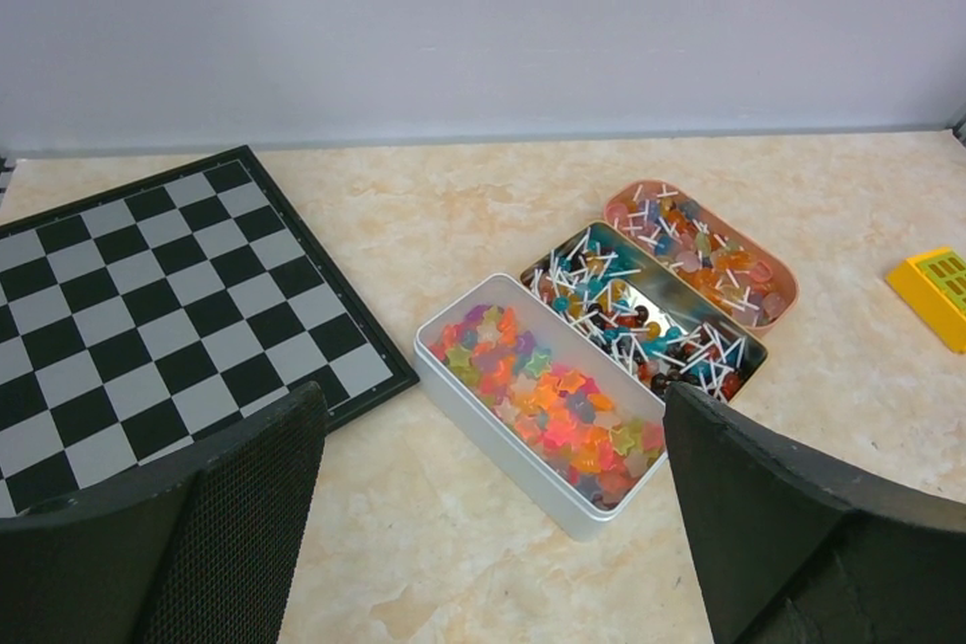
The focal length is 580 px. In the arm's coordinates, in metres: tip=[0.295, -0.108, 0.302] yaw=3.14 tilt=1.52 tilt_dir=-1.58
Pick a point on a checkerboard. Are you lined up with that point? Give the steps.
Checkerboard: at (136, 314)
Spot straight below the gripper: (445, 617)
Gap right in the picture ≈ -0.254 m
Gap up in the picture ≈ 0.203 m
Picture right, in the arm's axes = (cos(yaw), sin(yaw)) = (cos(3.14), sin(3.14)) = (-1.000, 0.002)
Picture up, in the arm's axes = (-sin(yaw), cos(yaw)) = (-0.002, -1.000)
Move = gap right * picture right + gap up * picture up = -0.254 * (-1.000, 0.002) + 0.203 * (-0.002, -1.000) = (0.254, -0.204) m
Goal = tip + move = (0.295, -0.108) + (0.254, -0.204) = (0.549, -0.312) m
Distance to move = sqrt(0.254^2 + (-0.204)^2) = 0.326 m
Lined up (within 0.02 m)? 0.326 >= 0.02, so no
